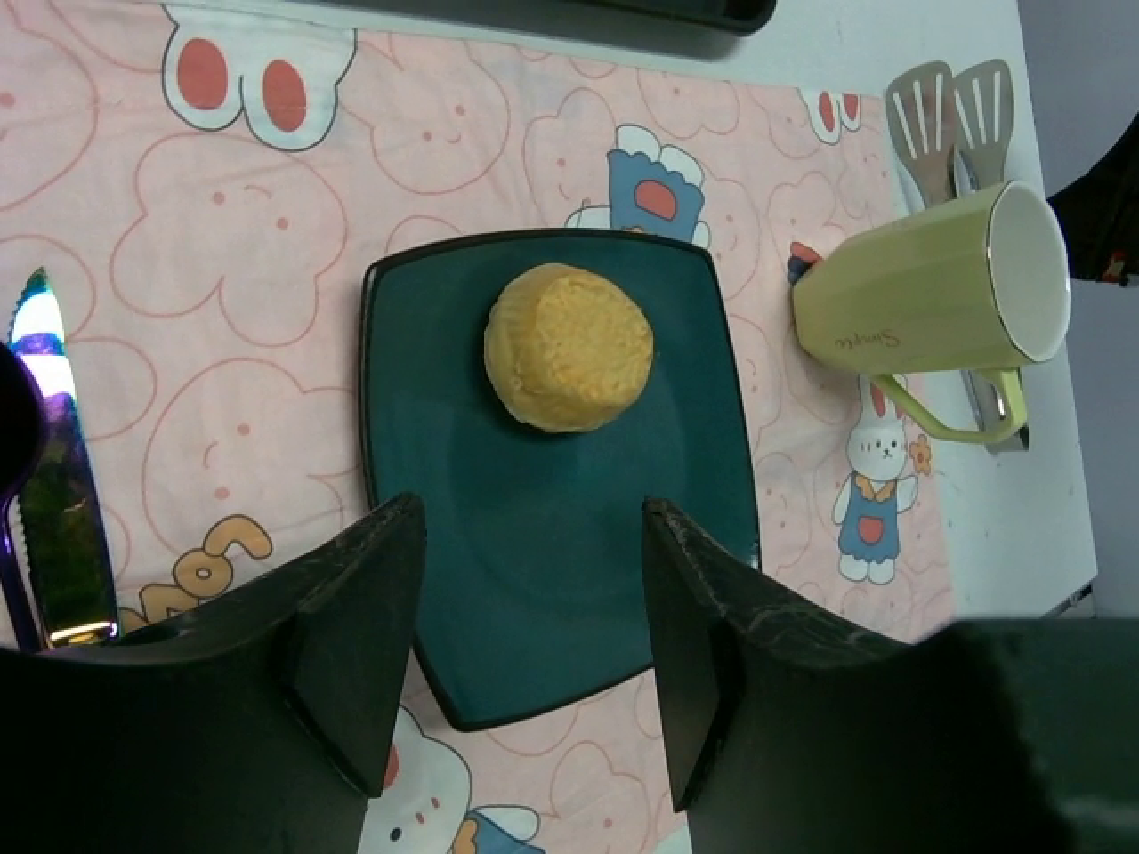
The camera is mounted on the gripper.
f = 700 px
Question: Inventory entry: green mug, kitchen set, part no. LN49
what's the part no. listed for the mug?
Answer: The mug's part no. is LN49.

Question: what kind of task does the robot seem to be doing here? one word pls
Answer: Grasping

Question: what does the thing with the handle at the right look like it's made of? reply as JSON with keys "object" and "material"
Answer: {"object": "mug", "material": "ceramic"}

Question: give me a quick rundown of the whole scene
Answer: A dark gripper is over a table covered with a pink cloth printed with cartoon rabbits. Under it is a dark green plate holding a round yellowish bun. A light green mug lies on its side to the right near some slotted utensils, and a shiny iridescent knife is on the left.

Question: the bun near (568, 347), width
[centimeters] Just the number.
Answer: 6.5

